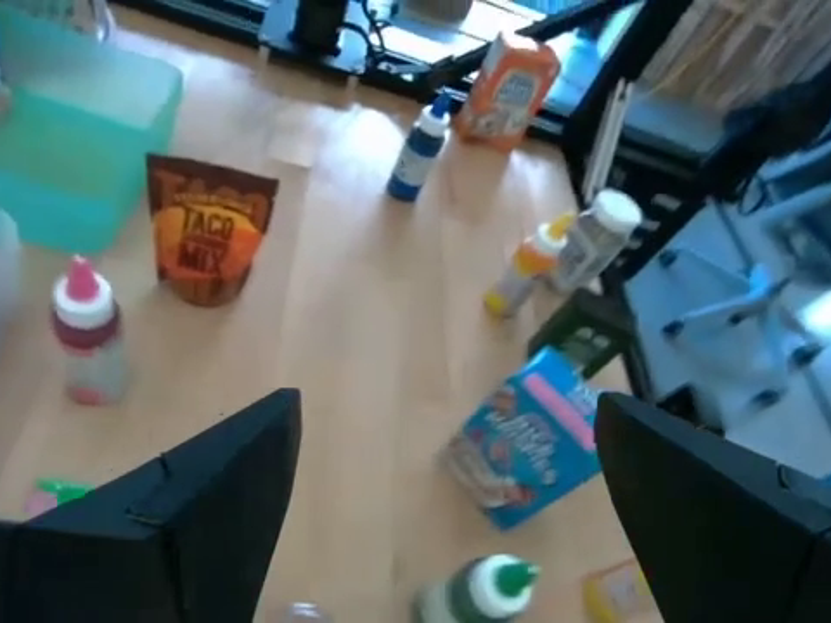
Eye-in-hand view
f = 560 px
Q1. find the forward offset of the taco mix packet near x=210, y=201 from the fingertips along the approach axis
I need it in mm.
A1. 267 millimeters.

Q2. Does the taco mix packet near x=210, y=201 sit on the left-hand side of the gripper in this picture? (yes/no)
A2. Yes.

